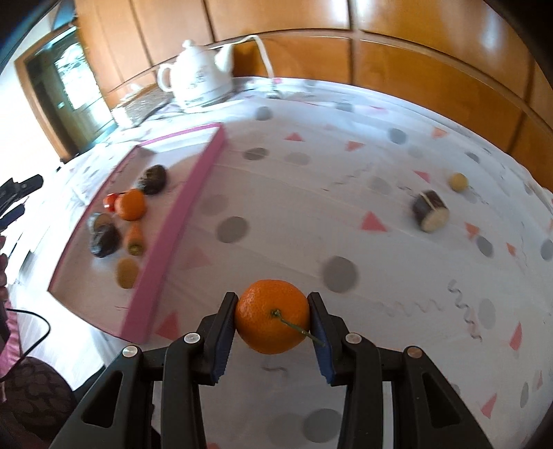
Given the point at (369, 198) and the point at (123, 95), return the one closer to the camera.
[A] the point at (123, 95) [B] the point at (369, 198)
B
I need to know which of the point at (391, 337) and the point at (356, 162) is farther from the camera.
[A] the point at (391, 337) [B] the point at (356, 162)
B
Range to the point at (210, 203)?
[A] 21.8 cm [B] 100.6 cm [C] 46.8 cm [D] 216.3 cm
A
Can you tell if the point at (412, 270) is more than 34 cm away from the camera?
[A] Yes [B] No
B
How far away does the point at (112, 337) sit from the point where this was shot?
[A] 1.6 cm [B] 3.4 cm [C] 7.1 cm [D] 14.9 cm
D
